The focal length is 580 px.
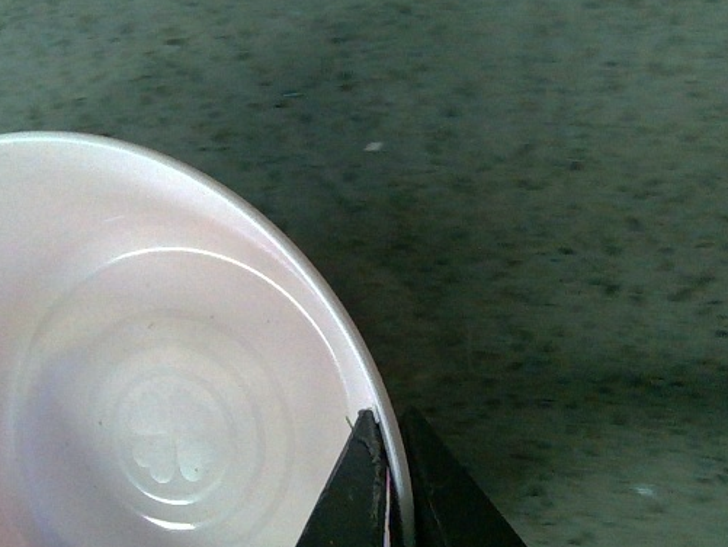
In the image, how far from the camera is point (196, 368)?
0.412 ft

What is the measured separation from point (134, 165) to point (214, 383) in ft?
0.179

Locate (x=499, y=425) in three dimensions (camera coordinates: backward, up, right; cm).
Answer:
(-12.0, -3.2, 2.8)

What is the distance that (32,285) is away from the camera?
12.8 cm

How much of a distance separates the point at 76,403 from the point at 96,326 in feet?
0.063

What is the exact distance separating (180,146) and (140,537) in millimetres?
94

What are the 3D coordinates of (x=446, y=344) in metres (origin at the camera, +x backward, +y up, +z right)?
(-0.124, -0.015, 0.018)

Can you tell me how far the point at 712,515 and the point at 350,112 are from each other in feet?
0.368

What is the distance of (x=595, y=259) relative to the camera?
0.121 m

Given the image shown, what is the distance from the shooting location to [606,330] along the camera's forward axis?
0.118m

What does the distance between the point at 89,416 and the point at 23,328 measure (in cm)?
2.6

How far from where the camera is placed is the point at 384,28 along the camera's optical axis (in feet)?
0.458

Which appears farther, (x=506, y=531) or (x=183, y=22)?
(x=183, y=22)

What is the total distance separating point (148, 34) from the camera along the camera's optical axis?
0.507ft

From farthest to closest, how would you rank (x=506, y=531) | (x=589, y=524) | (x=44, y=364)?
(x=44, y=364)
(x=589, y=524)
(x=506, y=531)

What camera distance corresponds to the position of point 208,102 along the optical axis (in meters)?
0.146

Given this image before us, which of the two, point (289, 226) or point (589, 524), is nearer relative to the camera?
point (589, 524)

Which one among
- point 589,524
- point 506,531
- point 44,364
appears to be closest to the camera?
point 506,531

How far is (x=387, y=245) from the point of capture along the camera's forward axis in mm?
130

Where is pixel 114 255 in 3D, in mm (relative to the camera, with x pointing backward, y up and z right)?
(-128, 4, -56)

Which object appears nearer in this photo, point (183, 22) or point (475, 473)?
point (475, 473)

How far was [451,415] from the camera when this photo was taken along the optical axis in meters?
0.122
